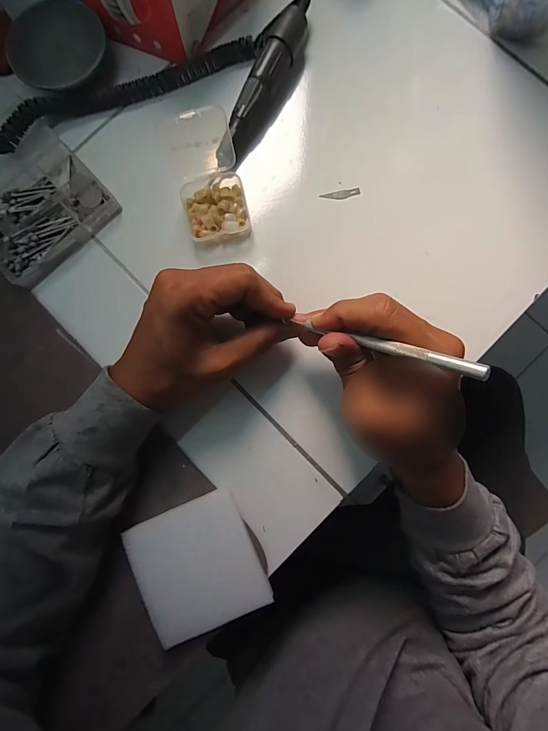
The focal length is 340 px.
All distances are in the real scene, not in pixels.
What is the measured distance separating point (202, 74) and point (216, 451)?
355mm

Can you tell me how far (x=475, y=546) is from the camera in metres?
0.269

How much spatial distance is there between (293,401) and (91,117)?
333 millimetres

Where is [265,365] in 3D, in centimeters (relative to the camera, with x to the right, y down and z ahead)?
(-0.8, 0.0, 30.0)

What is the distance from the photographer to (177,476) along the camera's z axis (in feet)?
0.947

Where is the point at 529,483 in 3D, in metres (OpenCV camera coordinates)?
(0.699, 0.321, 0.925)

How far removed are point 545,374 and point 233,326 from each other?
1.125 meters

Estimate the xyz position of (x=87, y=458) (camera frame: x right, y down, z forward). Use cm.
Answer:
(-13.0, 6.5, 23.5)

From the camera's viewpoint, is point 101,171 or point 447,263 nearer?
point 101,171

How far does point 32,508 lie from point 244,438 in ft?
0.514

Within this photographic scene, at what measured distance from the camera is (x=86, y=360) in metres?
0.297

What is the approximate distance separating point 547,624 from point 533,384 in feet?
3.112

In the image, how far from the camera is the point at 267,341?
25.8 centimetres

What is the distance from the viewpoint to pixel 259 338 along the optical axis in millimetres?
253

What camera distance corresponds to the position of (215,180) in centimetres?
31.0

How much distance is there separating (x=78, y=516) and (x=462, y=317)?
699mm

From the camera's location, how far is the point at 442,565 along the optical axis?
0.288 m

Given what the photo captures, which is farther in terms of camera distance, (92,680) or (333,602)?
(333,602)

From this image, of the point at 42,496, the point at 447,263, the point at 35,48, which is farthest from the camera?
the point at 447,263

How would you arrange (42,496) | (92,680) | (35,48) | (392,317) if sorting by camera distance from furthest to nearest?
(35,48) > (92,680) > (42,496) > (392,317)

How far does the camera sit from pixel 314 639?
322 mm

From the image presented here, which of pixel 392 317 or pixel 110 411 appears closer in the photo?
pixel 392 317

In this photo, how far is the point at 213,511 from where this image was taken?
0.271 m
